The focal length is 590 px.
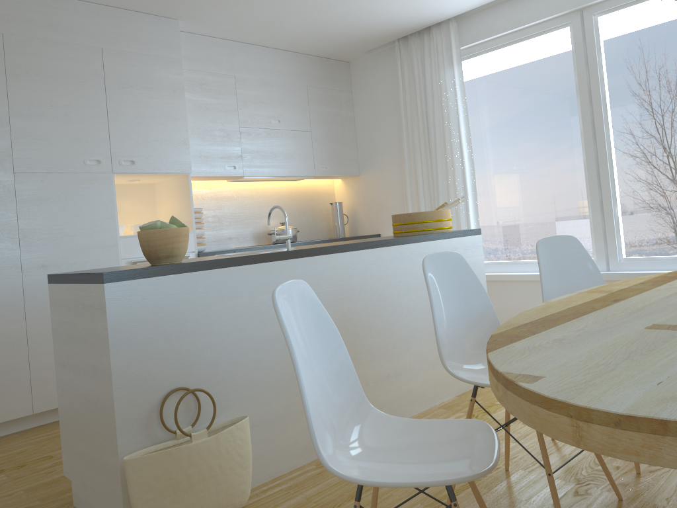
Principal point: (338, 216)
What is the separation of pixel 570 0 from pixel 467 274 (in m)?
2.89

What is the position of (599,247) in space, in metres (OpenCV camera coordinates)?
(1.90, 0.22, 4.26)

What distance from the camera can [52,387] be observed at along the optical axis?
3575 millimetres

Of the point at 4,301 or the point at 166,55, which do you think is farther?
the point at 166,55

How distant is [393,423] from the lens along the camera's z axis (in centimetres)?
163

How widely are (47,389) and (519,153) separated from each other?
3.77 metres

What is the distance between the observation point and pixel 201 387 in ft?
7.49

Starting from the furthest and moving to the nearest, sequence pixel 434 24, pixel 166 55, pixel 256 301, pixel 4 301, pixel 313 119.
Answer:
pixel 313 119 → pixel 434 24 → pixel 166 55 → pixel 4 301 → pixel 256 301

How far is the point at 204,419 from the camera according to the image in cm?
228

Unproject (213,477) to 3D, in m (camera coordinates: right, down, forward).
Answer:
(-0.45, 0.94, 2.12)

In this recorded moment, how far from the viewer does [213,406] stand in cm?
217

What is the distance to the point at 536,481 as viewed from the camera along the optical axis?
87.7 inches

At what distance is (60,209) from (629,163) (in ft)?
12.6

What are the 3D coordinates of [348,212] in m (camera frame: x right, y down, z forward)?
(0.11, -0.05, 6.03)

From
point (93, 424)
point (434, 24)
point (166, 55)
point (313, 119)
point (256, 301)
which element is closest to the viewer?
point (93, 424)

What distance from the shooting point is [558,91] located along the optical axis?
175 inches

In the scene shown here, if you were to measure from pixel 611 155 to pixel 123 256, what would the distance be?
3.49 meters

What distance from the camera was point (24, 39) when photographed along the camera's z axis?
3.63 meters

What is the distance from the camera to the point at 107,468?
212 centimetres

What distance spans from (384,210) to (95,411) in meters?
3.83

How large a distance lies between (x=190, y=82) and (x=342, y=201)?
2.09 metres

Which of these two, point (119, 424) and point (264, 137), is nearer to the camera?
point (119, 424)

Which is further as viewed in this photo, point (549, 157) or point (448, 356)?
point (549, 157)
